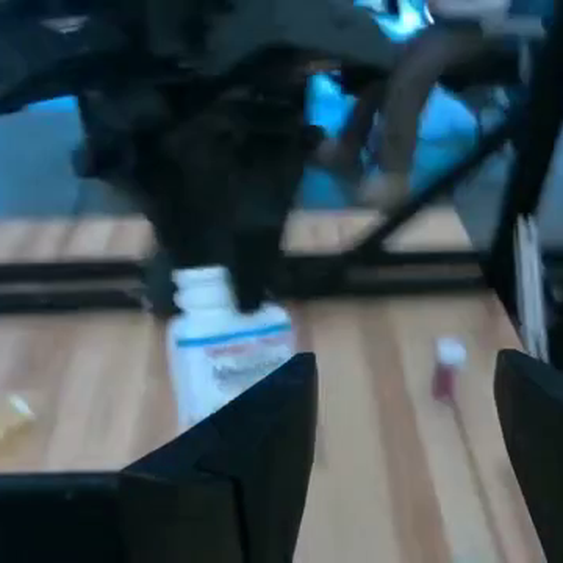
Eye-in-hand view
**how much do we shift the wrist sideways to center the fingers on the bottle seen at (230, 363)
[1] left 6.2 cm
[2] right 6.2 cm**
[1]

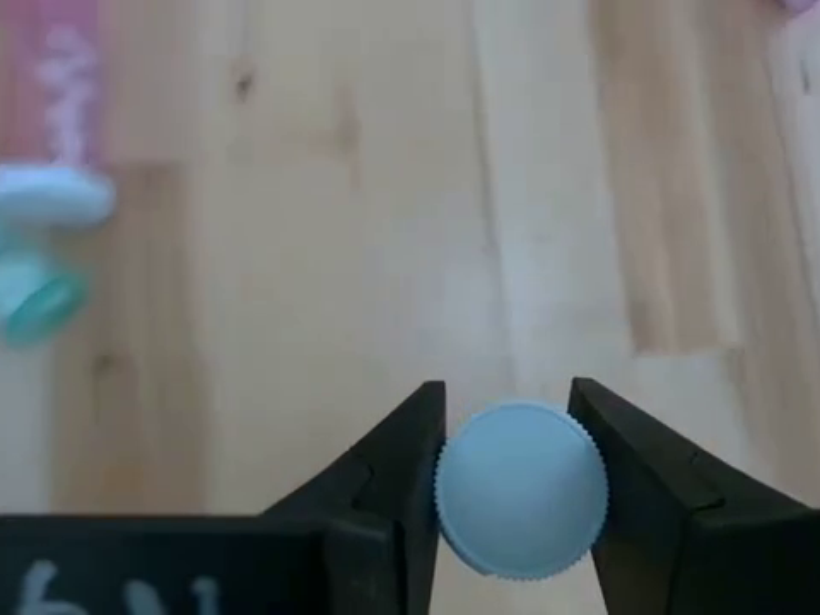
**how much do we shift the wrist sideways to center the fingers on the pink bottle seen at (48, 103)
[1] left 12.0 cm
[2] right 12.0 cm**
[1]

